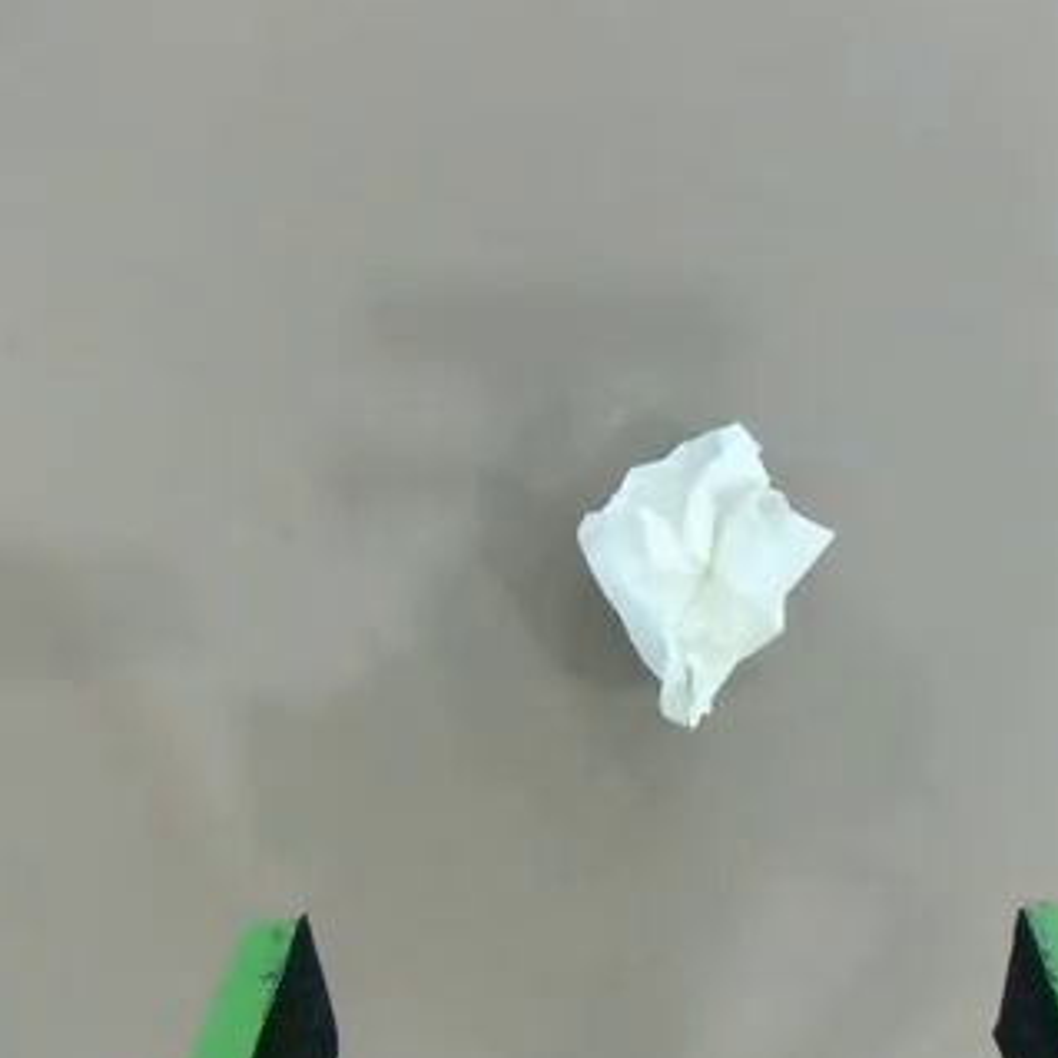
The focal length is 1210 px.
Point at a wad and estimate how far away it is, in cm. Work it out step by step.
Position in the image: (704, 568)
Opposite edges: (618, 487), (770, 639)
Size in pixels = √((770 - 618)² + (639 - 487)²) = 215 px
Actual size ≈ 4.7 cm
Distance = focal length · actual size / size in pixels = 1210 · 4.7 / 215 = 26.5 cm
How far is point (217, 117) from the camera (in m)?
0.25
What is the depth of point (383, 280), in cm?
26.0
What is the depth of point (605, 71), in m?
0.26
